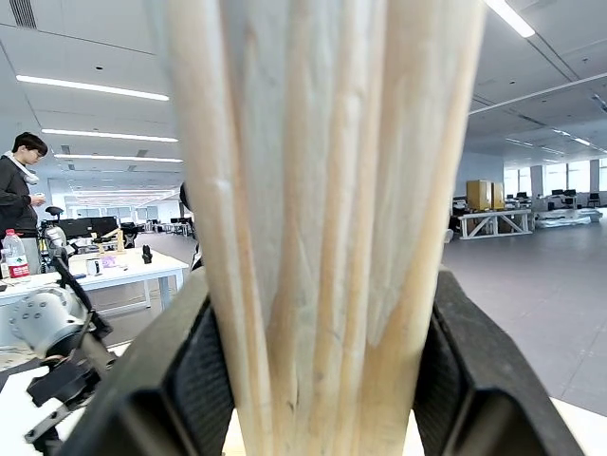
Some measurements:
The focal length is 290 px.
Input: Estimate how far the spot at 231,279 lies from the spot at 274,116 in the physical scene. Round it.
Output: The distance from the spot at 274,116 to the spot at 231,279 is 3 centimetres.
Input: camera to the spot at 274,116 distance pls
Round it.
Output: The range from the camera to the spot at 274,116 is 5 centimetres.
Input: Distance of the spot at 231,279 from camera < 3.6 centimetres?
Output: No.
